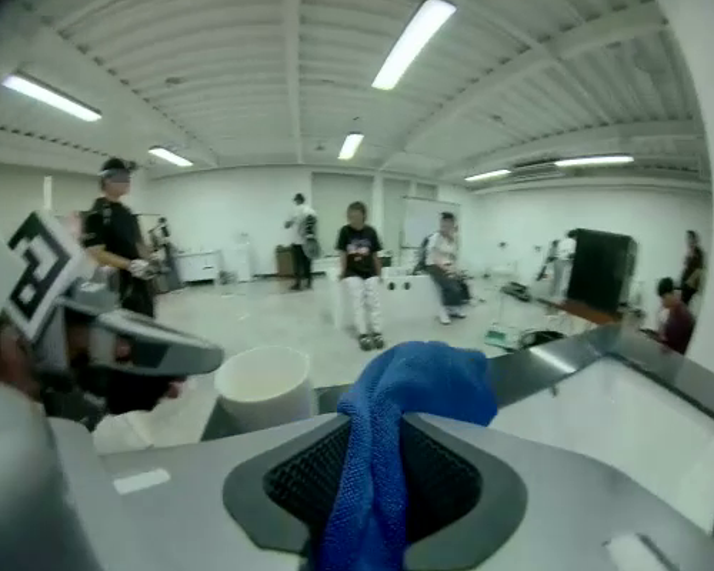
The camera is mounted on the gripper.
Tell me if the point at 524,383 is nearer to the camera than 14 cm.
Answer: nope
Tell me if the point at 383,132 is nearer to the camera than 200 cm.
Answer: nope
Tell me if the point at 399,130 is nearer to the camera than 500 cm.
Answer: yep
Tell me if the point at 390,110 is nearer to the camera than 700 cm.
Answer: yep
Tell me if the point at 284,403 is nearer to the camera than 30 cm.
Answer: yep
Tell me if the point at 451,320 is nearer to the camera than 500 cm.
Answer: yep
